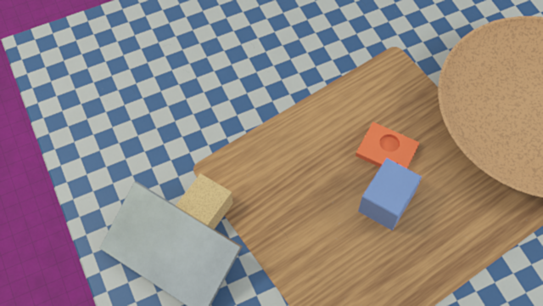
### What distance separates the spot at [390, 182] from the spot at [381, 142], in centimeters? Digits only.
9

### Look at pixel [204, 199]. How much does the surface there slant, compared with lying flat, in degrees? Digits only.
0

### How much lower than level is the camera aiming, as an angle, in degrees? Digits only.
62

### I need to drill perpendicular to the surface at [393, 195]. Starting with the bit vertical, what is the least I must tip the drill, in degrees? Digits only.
0

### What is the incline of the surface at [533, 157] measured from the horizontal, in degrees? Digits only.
0

